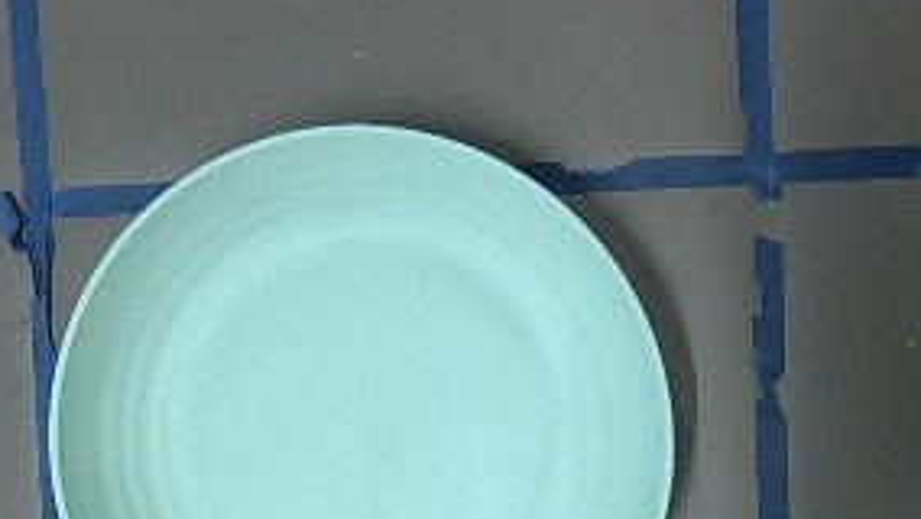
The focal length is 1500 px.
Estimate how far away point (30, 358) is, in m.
0.513
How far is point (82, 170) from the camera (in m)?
0.506
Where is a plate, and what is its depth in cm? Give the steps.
Location: (364, 400)
Opposite edges: (50, 441), (672, 441)
Span in the image = 672 - 50 = 622 px
Real span ≈ 20.1 cm
Depth = focal length * real span / span in the image = 1500 * 20.1 / 622 = 48.5 cm
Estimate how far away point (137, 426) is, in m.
0.501
